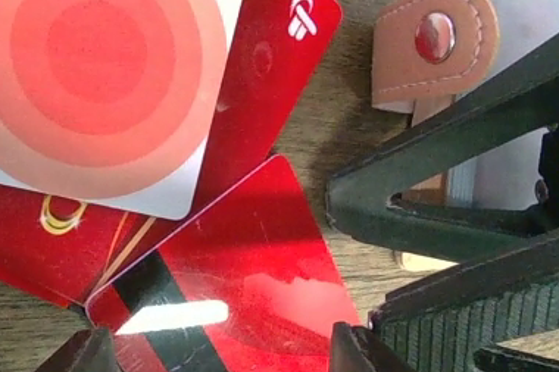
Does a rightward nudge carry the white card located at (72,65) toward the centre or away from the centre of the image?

Toward the centre

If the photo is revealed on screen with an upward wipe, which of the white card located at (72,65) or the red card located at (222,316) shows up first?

The red card

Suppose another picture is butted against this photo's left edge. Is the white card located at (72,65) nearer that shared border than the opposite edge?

Yes

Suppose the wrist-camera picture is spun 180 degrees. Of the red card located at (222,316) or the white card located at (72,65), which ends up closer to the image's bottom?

The white card

